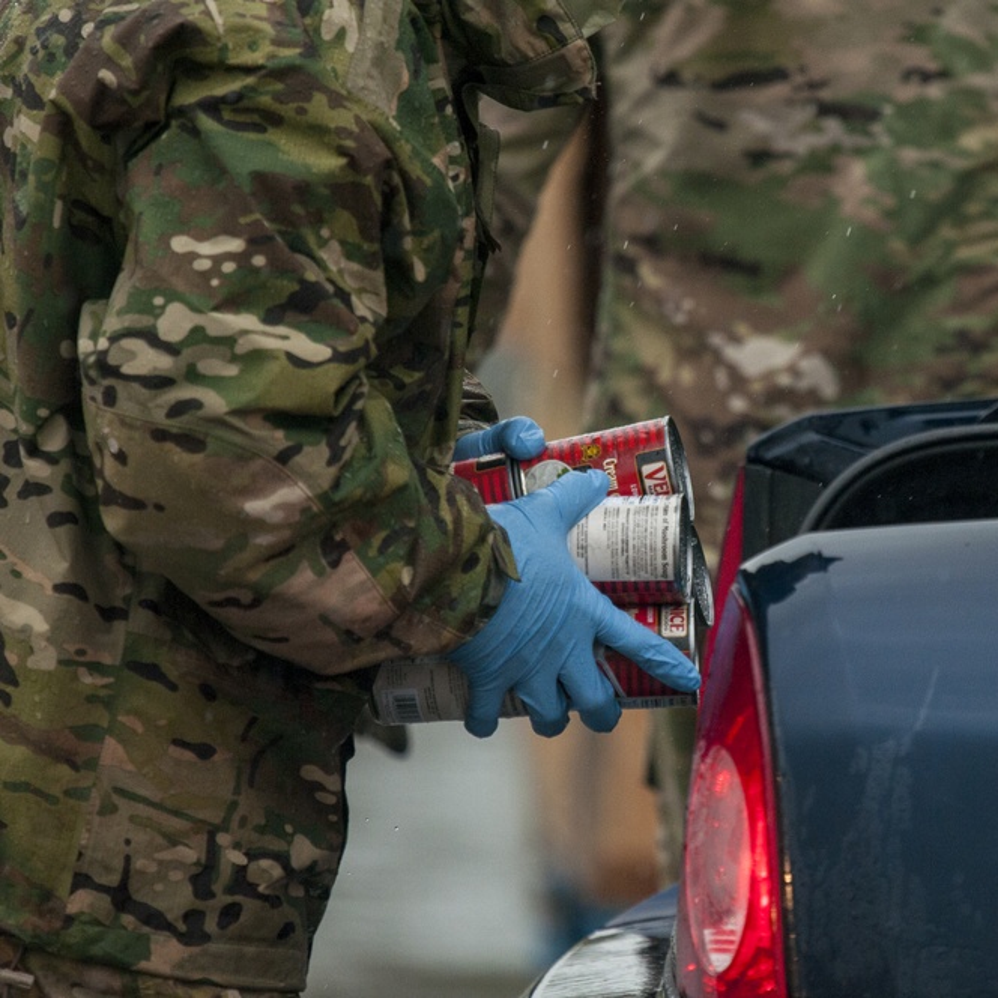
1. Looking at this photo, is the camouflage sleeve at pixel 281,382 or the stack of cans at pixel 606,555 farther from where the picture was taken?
The stack of cans is further.
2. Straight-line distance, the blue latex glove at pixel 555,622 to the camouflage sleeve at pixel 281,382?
Roughly 31 cm in a straight line.
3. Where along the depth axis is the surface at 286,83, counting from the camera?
Looks like 164 cm.
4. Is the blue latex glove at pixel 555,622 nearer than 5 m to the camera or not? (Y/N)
Y.
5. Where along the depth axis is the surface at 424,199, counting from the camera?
Somewhere near 172 cm.
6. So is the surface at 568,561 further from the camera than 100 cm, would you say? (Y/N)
Y.
